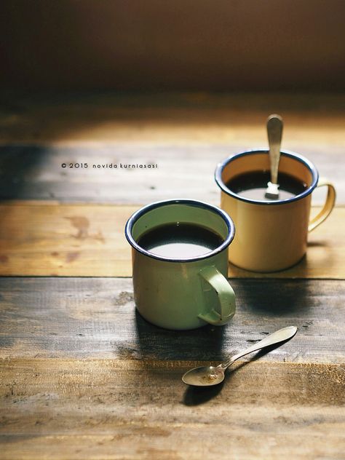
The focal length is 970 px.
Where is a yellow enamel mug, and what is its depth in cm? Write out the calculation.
Position in the image: (271, 218)
Endpoints: (267, 151), (268, 271)
Size in pixels = √((268 - 267)² + (271 - 151)²) = 120 px
Real size ≈ 9.3 cm
Distance = focal length × real size / size in pixels = 970 × 9.3 / 120 = 75.2 cm
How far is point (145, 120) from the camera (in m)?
1.013
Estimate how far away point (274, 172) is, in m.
0.787
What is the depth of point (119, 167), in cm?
92.4
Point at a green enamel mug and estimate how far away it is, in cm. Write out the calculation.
Position in the image: (183, 274)
Endpoints: (171, 199), (191, 327)
Size in pixels = √((191 - 171)² + (327 - 199)²) = 130 px
Real size ≈ 9.3 cm
Distance = focal length × real size / size in pixels = 970 × 9.3 / 130 = 69.4 cm
